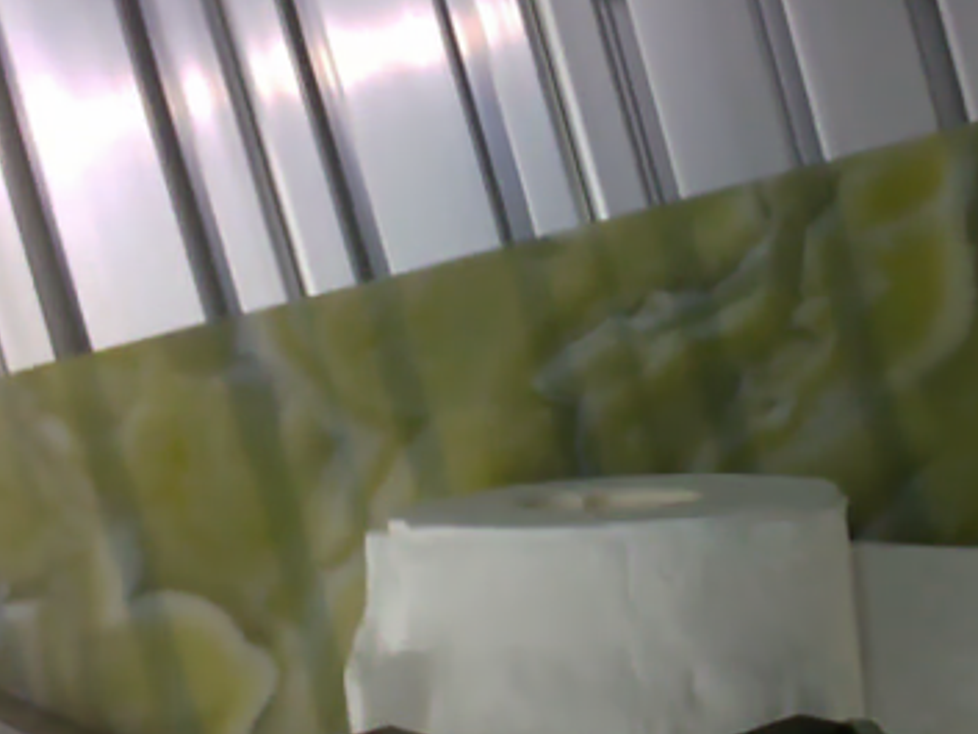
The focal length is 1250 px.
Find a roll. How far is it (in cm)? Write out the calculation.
Position in the image: (613, 616)
Endpoints: (355, 645), (855, 612)
Span in pixels = √((855 - 355)² + (645 - 612)²) = 501 px
True span ≈ 10.2 cm
Distance from the camera = focal length · true span / span in pixels = 1250 · 10.2 / 501 = 25.4 cm
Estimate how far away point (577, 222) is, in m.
0.33
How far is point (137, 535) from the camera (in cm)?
32.5
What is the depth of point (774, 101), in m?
0.33
